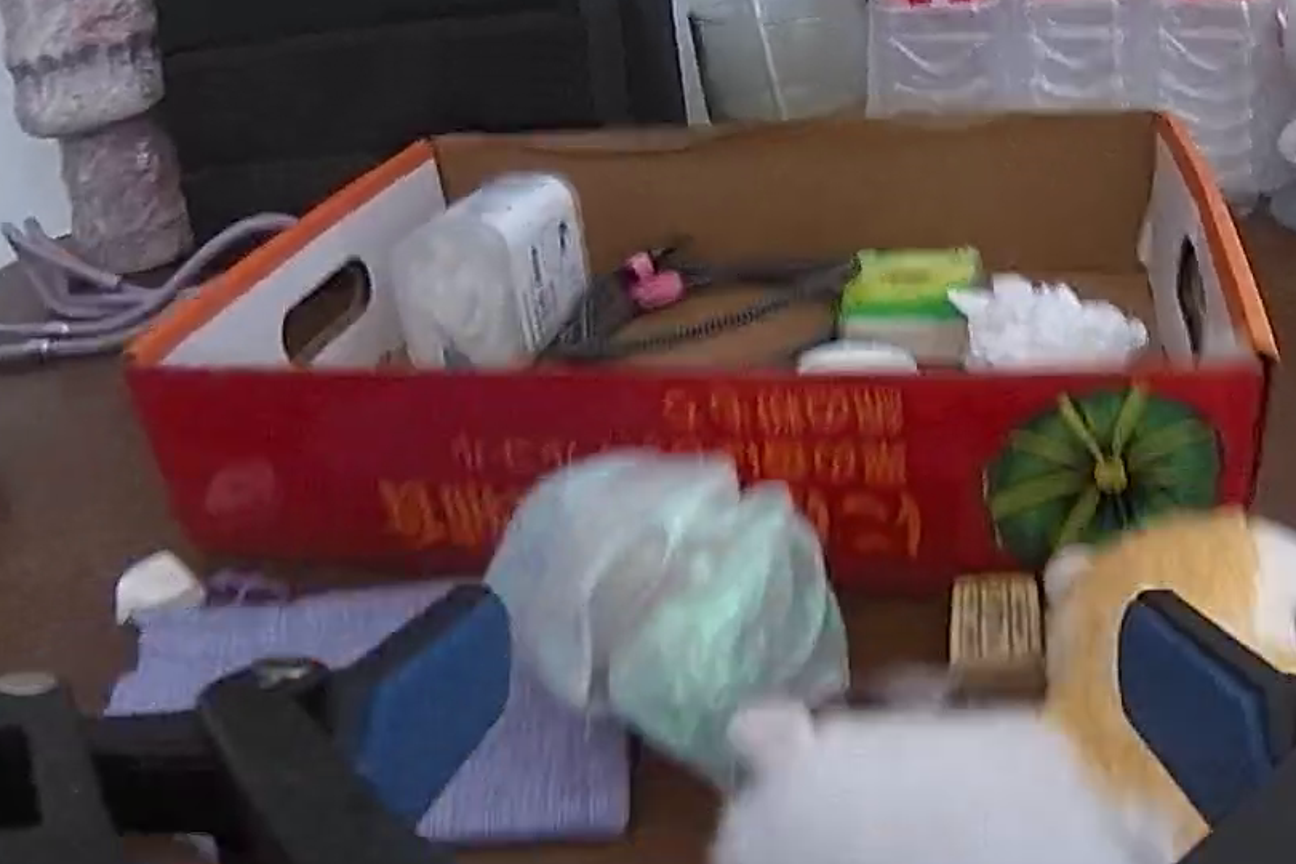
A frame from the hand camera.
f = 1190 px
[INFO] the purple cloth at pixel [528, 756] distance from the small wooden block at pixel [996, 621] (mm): 117
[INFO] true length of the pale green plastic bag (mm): 83
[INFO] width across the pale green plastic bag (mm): 58
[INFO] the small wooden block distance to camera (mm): 285
